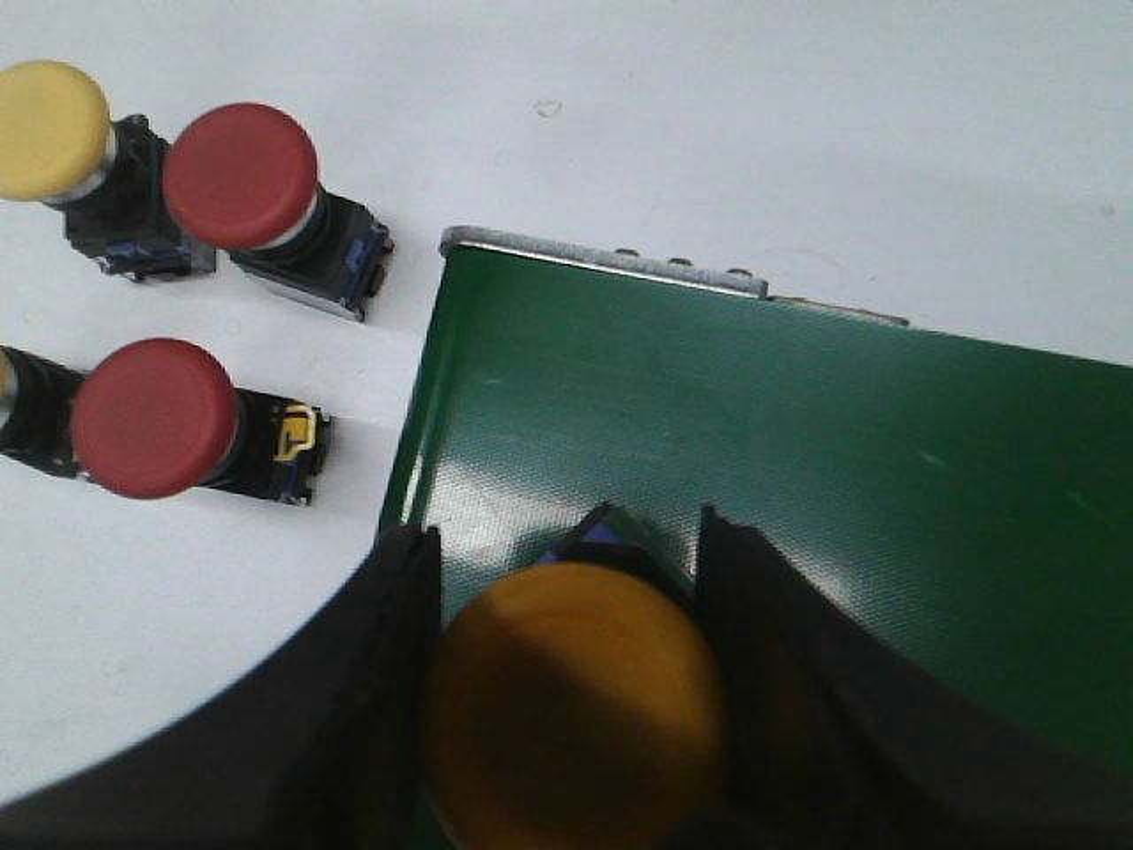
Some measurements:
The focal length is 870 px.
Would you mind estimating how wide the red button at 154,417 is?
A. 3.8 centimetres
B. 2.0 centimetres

A

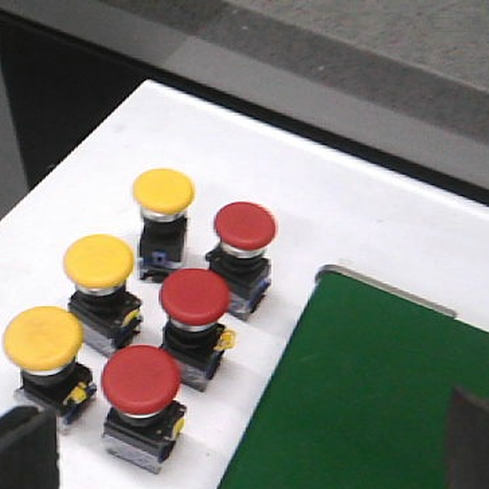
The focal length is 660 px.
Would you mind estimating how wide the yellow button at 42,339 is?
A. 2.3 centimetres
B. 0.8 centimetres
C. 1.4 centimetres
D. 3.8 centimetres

D

